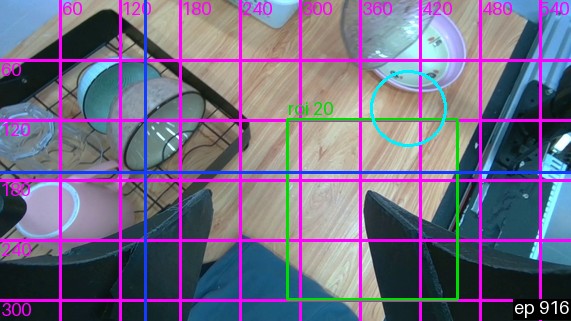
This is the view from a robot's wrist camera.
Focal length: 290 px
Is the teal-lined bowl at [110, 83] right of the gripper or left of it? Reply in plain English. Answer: To line up with the teal-lined bowl at [110, 83], the gripper must shift left.
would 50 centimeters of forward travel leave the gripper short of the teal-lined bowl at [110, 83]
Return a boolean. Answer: false
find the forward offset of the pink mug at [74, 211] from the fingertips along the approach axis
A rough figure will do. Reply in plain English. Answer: Along where the gripper points, the separation between its tips and the pink mug at [74, 211] is 6 centimeters.
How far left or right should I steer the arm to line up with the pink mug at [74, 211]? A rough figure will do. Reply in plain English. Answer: Measured sideways from the fingers, the position of the pink mug at [74, 211] is 21 centimeters to the left.
